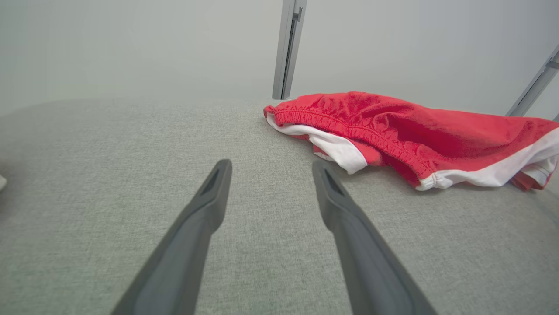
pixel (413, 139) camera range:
23.7 centimetres.
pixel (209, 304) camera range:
13.0 centimetres.
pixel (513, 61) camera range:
75.1 centimetres.
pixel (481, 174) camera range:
23.3 centimetres.
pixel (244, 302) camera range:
13.3 centimetres.
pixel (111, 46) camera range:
53.7 centimetres.
